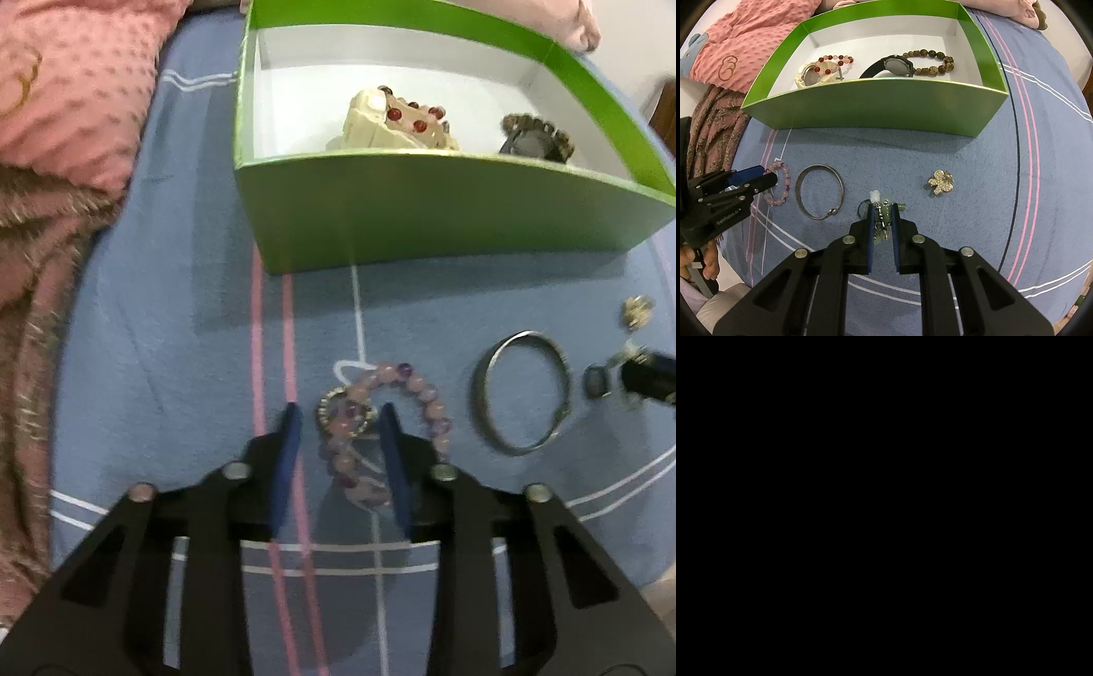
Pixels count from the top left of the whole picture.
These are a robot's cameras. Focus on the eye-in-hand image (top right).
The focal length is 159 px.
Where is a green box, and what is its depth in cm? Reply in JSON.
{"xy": [876, 108], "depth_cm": 12.6}
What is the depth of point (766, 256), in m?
0.153
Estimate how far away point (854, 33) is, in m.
0.203
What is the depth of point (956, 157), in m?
0.141
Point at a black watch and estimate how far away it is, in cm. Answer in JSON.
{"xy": [897, 66], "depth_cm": 15.6}
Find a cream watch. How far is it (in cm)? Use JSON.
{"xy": [812, 75], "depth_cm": 17.1}
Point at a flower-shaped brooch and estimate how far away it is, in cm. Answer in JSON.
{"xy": [941, 182], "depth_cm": 12.7}
